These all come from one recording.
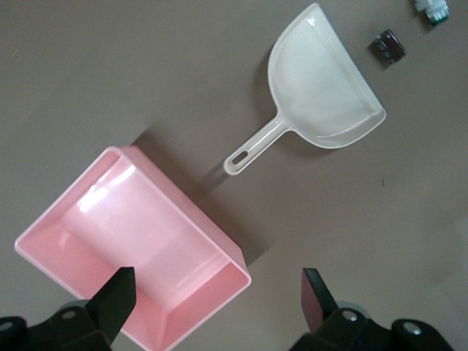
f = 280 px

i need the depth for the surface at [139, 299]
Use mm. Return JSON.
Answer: {"answer_mm": 569}
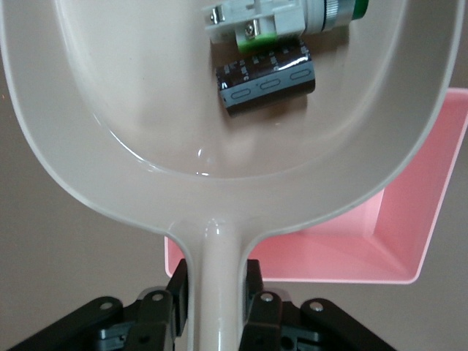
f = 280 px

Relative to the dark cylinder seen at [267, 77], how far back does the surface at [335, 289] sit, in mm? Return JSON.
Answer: {"answer_mm": 304}
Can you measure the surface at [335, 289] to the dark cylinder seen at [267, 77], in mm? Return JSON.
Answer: {"answer_mm": 422}
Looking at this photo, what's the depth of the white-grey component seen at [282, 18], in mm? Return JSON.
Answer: {"answer_mm": 169}
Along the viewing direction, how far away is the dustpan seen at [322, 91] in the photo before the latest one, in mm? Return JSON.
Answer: {"answer_mm": 507}
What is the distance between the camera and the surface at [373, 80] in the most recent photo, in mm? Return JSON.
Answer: {"answer_mm": 175}
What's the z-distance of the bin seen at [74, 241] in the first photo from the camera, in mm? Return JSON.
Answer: {"answer_mm": 544}
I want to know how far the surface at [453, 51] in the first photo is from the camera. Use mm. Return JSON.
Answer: {"answer_mm": 502}
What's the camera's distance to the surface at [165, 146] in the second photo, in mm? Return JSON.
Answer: {"answer_mm": 194}
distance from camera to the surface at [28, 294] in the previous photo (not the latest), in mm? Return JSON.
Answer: {"answer_mm": 579}
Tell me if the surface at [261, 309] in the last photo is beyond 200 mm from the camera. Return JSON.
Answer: {"answer": false}
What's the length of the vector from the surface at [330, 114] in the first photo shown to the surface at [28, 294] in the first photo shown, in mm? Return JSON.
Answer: {"answer_mm": 700}
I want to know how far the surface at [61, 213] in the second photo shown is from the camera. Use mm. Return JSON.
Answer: {"answer_mm": 425}
